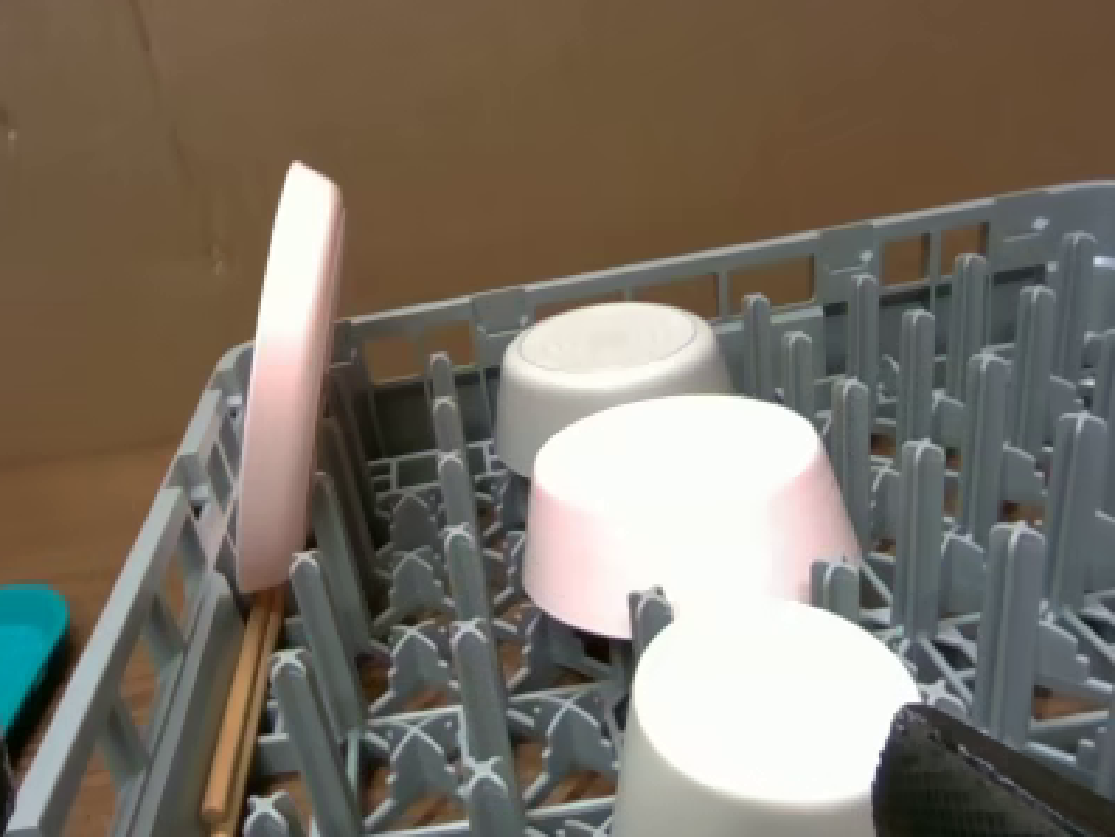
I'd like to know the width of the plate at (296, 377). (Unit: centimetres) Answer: 2.6 centimetres.
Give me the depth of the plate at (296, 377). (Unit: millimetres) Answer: 310 millimetres.
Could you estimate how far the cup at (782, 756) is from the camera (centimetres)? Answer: 17.3 centimetres.
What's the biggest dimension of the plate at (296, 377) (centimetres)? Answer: 15.7 centimetres.
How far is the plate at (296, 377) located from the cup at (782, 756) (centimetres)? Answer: 19.5 centimetres.
